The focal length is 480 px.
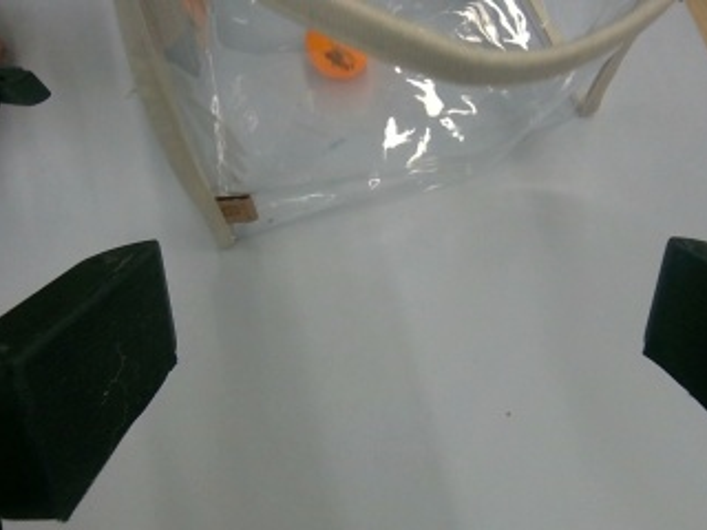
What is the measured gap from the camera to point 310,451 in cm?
27.4

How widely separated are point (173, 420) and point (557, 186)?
26.8 cm

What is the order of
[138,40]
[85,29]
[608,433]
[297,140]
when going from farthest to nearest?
[85,29] → [297,140] → [608,433] → [138,40]

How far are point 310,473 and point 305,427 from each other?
0.083 feet

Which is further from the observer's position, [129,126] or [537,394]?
[129,126]

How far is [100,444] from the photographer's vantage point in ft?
0.221

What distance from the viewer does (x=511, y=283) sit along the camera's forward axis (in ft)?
0.925

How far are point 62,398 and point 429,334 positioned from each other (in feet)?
0.772

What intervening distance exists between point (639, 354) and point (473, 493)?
12.4 cm

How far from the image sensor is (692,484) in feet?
0.841

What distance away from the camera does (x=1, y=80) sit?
222 millimetres

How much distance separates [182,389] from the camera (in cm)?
28.4

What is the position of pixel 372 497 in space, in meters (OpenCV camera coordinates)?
(0.011, 0.130, 0.267)

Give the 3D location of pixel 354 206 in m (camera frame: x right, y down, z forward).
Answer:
(0.001, -0.036, 0.296)

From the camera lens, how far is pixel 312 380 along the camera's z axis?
28.0cm

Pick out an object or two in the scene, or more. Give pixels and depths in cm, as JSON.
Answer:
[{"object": "bag", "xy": [237, 122], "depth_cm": 31.3}]

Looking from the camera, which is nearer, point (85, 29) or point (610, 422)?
point (610, 422)

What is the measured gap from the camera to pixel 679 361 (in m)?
0.080
